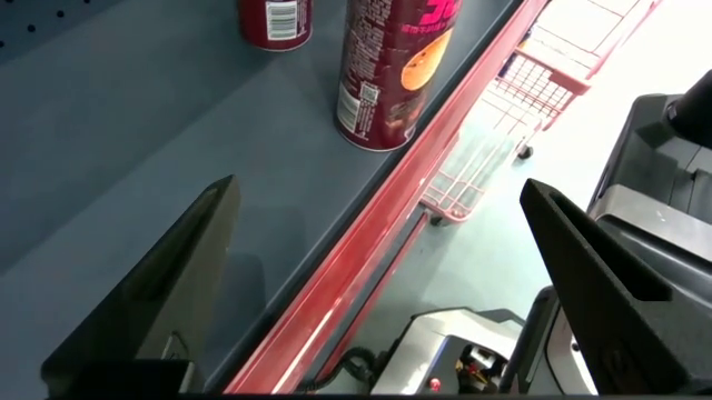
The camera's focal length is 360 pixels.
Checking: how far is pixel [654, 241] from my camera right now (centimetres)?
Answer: 40 cm
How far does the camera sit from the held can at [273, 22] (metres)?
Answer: 0.29 m
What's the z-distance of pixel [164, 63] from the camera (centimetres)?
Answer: 29 cm
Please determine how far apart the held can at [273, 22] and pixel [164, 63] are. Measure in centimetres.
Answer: 9 cm
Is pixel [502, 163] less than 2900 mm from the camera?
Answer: Yes
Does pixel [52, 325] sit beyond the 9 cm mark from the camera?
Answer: Yes
